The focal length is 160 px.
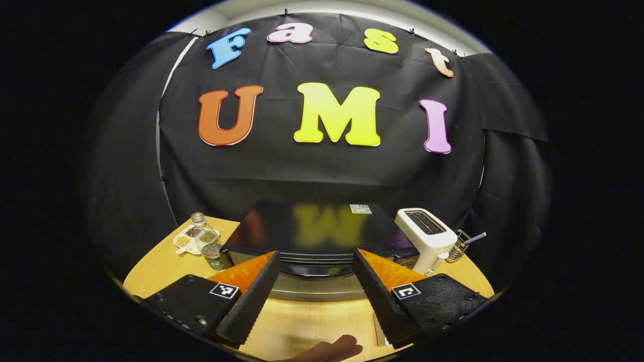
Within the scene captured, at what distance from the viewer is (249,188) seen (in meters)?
0.586

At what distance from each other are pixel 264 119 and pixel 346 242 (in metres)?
0.536

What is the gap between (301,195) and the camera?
593mm

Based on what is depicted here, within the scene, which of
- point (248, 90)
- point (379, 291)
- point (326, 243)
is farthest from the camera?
point (248, 90)

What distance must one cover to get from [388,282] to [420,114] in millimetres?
704

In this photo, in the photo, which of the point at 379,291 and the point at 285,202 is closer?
the point at 379,291

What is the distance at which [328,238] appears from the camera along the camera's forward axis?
23.6 centimetres

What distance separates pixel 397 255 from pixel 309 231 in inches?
5.78

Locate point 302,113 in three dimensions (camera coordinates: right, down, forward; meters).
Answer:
(-0.063, -0.292, 0.527)

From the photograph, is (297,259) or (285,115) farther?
(285,115)

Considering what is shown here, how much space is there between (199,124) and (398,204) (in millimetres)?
935

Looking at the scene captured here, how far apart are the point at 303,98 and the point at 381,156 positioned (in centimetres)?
37.9

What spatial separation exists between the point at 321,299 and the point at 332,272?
0.534ft

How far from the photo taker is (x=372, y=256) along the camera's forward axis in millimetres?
126

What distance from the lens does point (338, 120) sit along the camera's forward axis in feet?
1.764

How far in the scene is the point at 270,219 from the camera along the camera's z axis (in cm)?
28.3

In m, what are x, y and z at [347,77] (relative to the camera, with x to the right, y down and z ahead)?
(0.114, -0.488, 0.502)

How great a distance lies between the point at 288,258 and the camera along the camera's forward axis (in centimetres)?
18.8

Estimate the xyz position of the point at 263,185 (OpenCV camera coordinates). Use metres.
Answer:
(-0.213, 0.004, 0.584)

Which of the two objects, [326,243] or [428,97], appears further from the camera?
[428,97]

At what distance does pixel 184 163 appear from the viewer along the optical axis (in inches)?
20.81

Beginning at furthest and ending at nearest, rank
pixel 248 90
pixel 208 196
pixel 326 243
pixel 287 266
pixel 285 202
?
pixel 208 196, pixel 248 90, pixel 285 202, pixel 326 243, pixel 287 266

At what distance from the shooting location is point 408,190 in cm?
59.8
